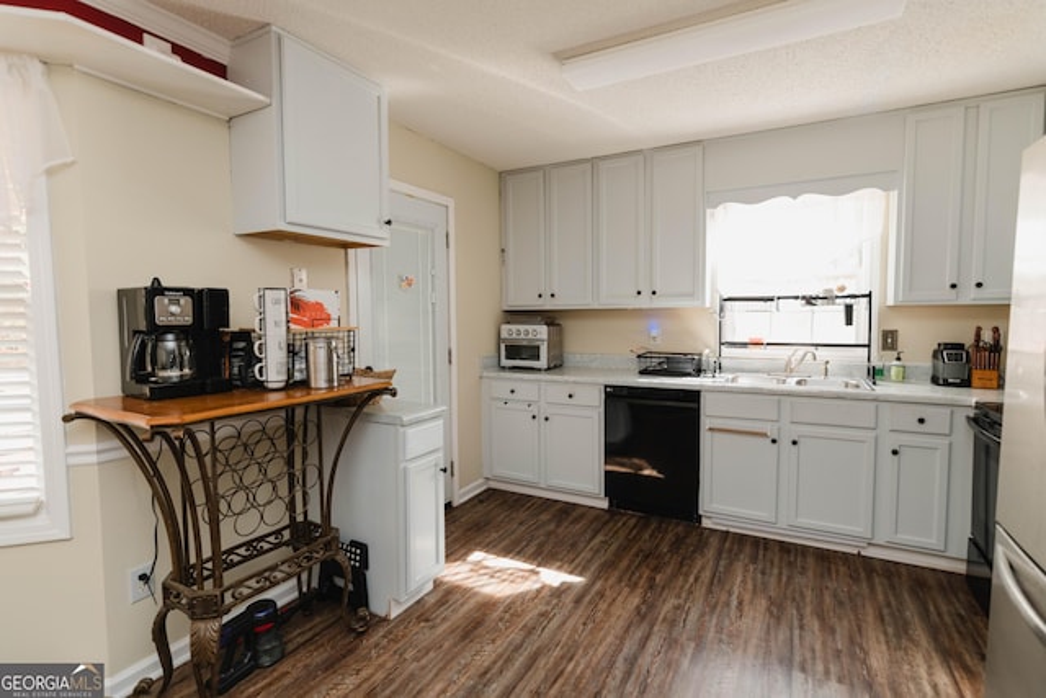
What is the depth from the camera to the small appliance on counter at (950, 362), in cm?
296.3
